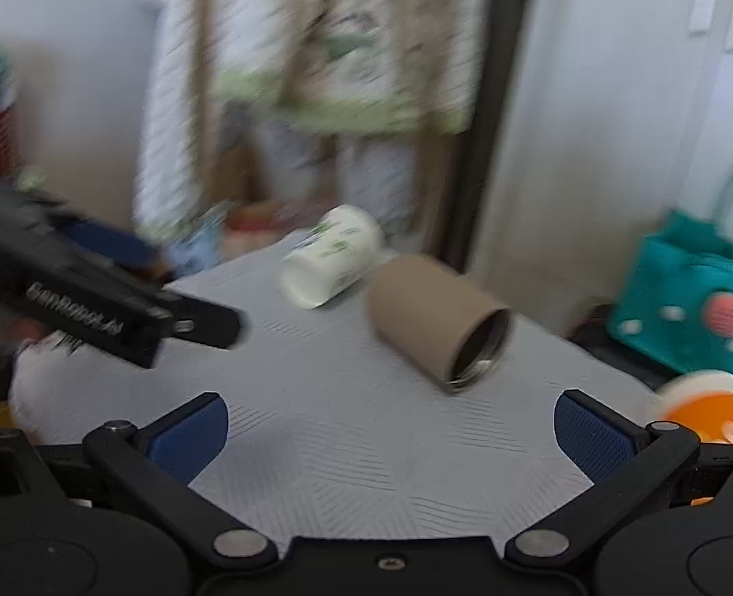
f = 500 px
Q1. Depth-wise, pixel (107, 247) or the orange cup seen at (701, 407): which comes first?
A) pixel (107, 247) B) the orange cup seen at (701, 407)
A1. A

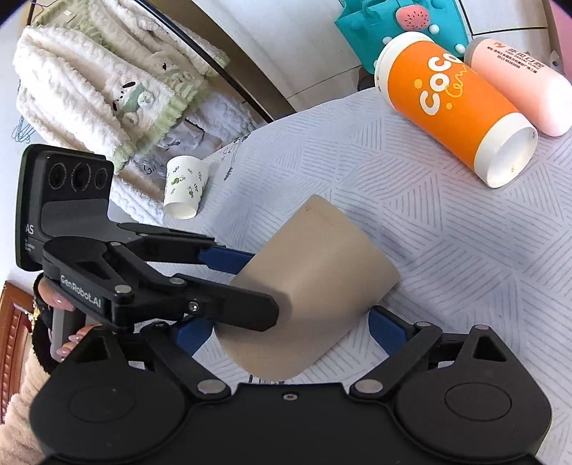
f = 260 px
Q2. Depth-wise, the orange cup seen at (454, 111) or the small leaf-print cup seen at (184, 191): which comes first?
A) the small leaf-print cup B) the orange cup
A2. B

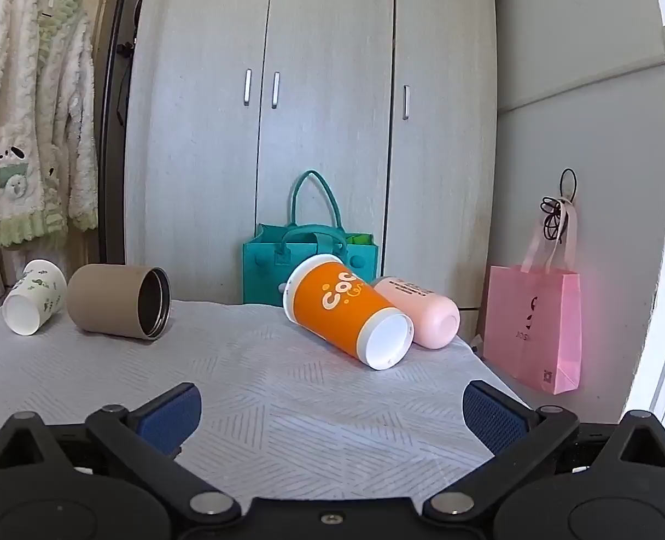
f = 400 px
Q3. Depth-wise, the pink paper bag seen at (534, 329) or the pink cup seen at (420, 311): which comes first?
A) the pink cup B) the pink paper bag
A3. A

